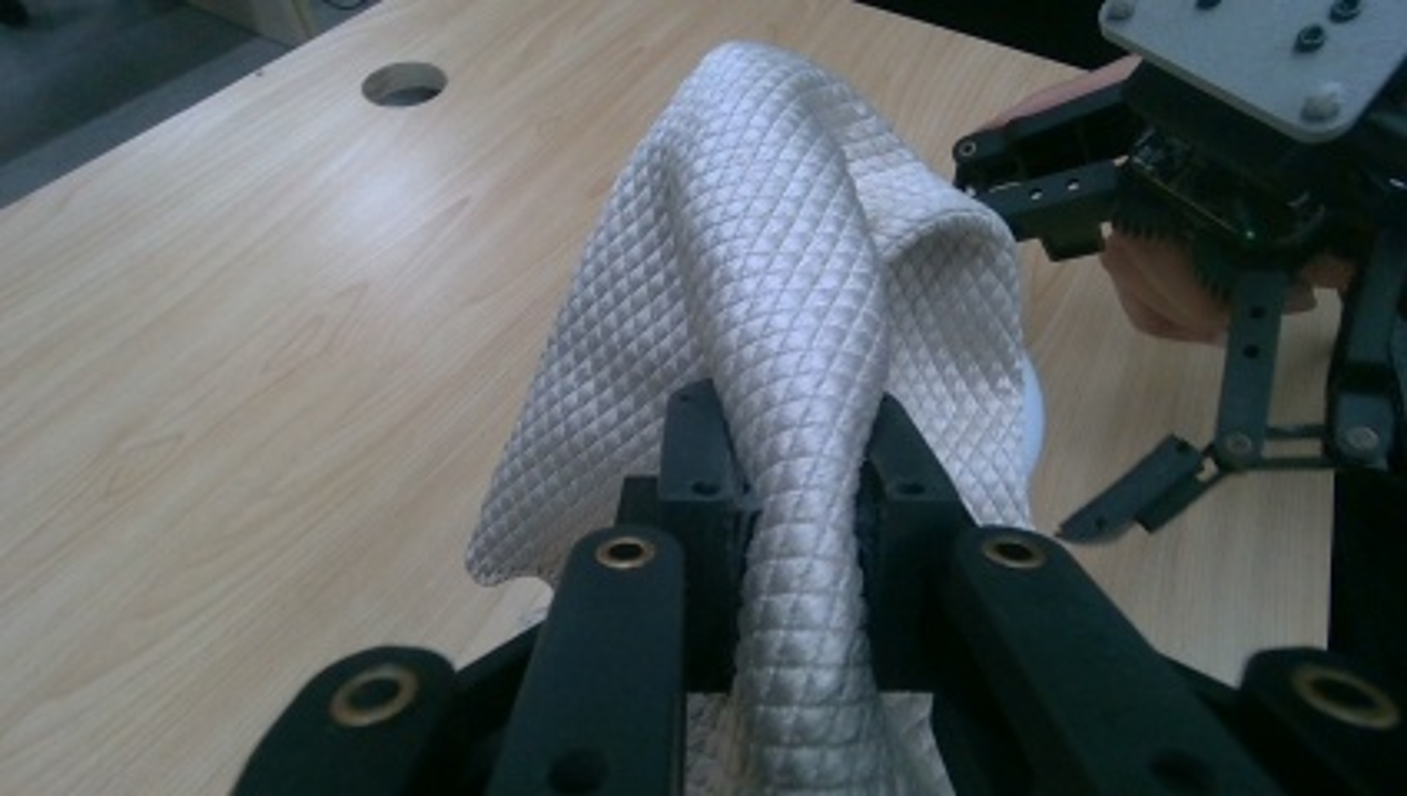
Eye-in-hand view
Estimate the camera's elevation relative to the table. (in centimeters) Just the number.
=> 24.8
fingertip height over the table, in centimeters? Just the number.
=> 15.3
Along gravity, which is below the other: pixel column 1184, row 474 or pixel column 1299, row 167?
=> pixel column 1184, row 474
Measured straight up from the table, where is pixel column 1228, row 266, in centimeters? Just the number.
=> 12.1
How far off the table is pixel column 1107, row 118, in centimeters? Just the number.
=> 12.3
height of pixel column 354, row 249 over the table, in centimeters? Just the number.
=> 0.0
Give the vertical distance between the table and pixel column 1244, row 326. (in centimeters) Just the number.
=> 11.7
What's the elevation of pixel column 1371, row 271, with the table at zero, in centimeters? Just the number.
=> 13.2
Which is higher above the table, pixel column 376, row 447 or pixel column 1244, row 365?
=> pixel column 1244, row 365
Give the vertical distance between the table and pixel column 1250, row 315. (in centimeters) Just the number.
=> 11.8
